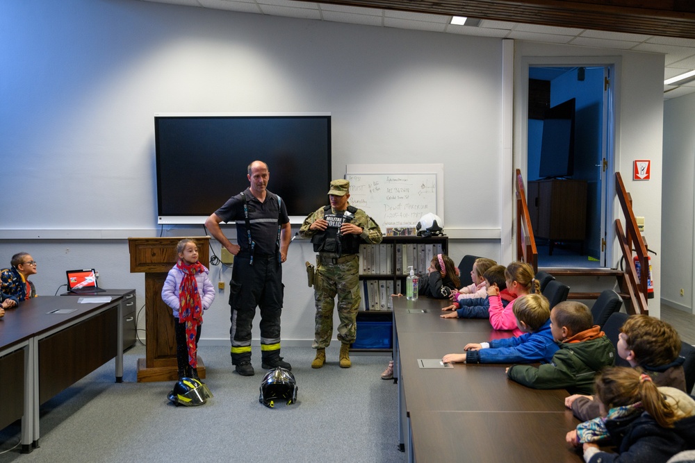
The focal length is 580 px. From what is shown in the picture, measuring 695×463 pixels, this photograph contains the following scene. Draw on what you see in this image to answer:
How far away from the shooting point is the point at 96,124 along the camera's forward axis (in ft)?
19.4

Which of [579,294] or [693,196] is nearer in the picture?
[579,294]

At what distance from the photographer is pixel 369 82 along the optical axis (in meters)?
5.88

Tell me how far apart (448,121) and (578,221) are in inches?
105

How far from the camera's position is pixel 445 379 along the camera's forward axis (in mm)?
2488

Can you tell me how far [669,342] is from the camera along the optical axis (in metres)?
1.99

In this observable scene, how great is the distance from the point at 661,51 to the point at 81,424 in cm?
605

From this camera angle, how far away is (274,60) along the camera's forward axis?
5871 mm

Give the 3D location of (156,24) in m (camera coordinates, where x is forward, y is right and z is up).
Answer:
(5.88, -1.94, 2.11)

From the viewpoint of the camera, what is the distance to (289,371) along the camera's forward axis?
14.2ft

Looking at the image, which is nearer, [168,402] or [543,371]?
[543,371]

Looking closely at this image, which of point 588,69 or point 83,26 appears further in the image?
point 588,69

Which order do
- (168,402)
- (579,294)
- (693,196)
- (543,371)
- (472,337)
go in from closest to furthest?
(543,371) → (472,337) → (168,402) → (579,294) → (693,196)

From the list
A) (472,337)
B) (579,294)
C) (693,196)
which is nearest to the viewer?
(472,337)

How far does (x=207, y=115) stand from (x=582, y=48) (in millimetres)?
3806

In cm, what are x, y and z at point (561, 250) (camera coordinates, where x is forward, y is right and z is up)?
(842, 313, -27)

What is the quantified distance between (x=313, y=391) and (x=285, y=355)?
120 cm

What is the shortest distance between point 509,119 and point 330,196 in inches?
80.8

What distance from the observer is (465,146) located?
5.88 m

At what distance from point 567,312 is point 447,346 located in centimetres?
80

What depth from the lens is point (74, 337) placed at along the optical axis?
3.96 meters

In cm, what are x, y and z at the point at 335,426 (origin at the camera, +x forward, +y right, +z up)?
(372, -8, -126)

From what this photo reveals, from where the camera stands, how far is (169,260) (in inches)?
183
